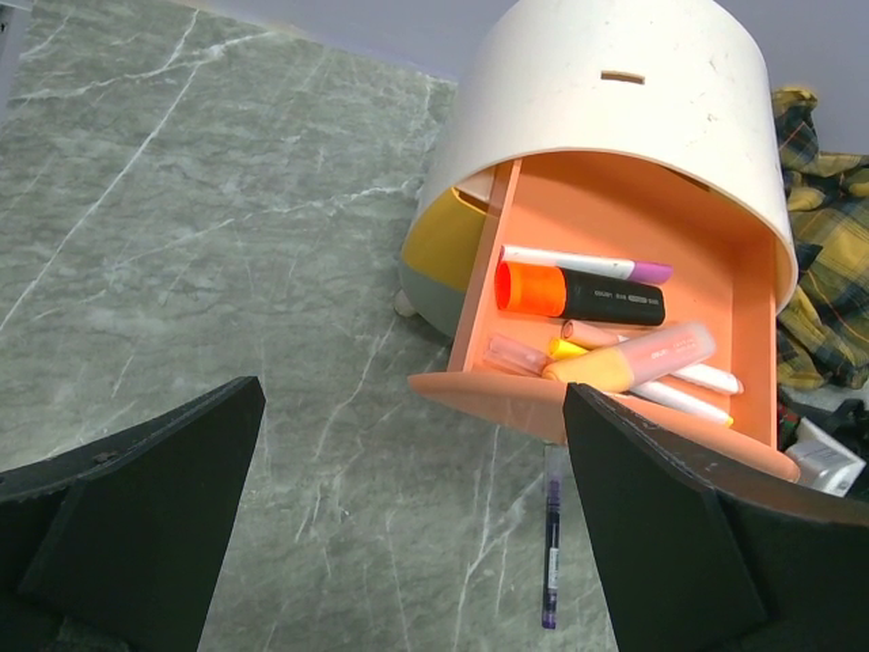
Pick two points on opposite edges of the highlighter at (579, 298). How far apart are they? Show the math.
Real size ~ 2.5 cm
Edges: (577, 319), (582, 273)
Size in pixels = sqrt((582 - 577)**2 + (319 - 273)**2) = 46 px
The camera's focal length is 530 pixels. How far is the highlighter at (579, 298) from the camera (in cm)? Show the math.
Distance from the camera = focal length * real size / size in pixels = 530 * 2.5 / 46 = 28.8 cm
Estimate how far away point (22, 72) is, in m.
0.392
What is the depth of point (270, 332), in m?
0.402
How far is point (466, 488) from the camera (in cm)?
42.2
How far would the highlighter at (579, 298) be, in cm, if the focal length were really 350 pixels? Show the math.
Distance from the camera = focal length * real size / size in pixels = 350 * 2.5 / 46 = 19.0 cm
